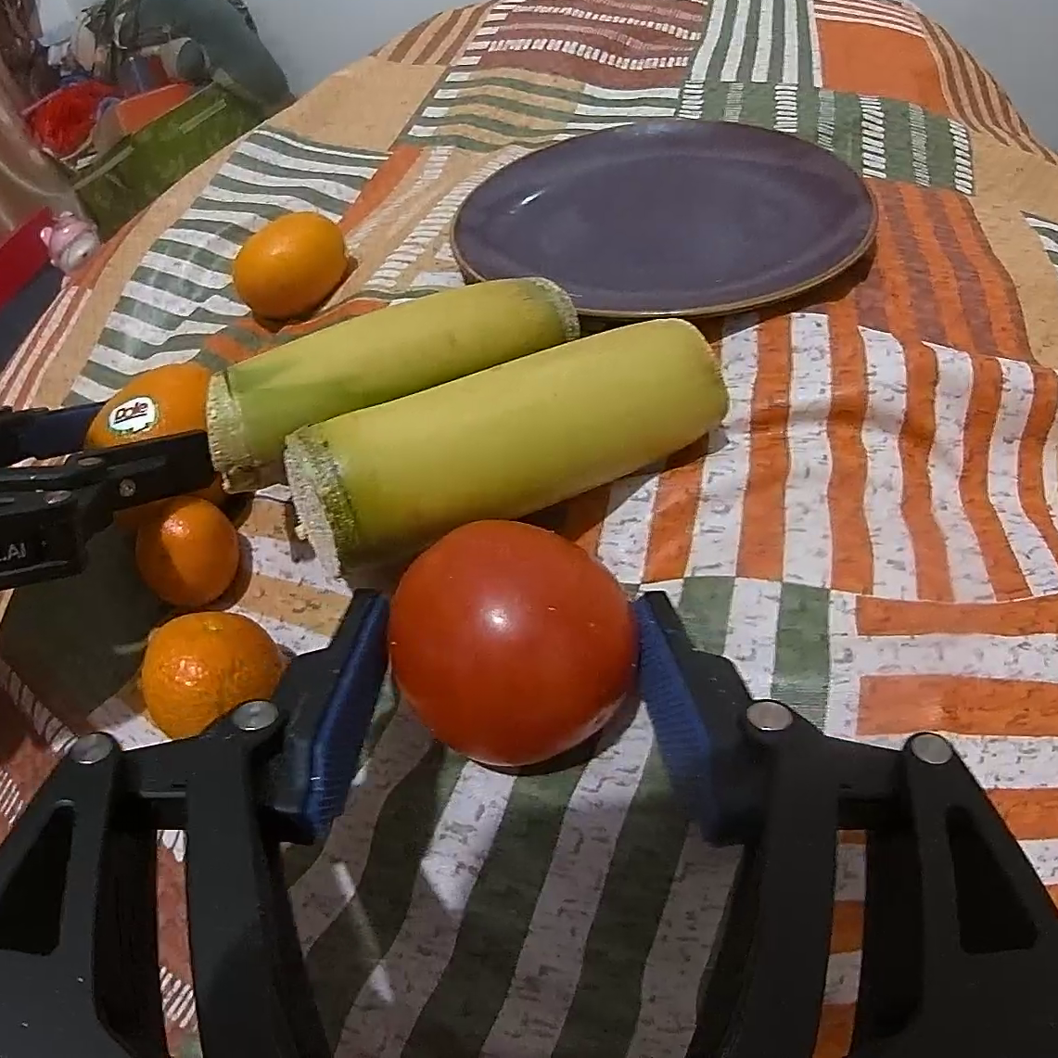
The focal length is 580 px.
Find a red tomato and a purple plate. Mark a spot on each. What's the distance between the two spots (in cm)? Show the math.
Red tomato: at (512, 642), depth ~ 9.1 cm
Purple plate: at (662, 220), depth ~ 24.5 cm
Gap in the image plane ~ 16.2 cm
Depth gap = 24.5 - 9.1 = 15.4 cm
Distance = sqrt(gap in the image plane**2 + depth gap**2) = sqrt(16.2**2 + 15.4**2) = 22.4 cm
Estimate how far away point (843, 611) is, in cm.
11.2
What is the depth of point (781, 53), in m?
0.339
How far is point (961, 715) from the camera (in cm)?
8.5
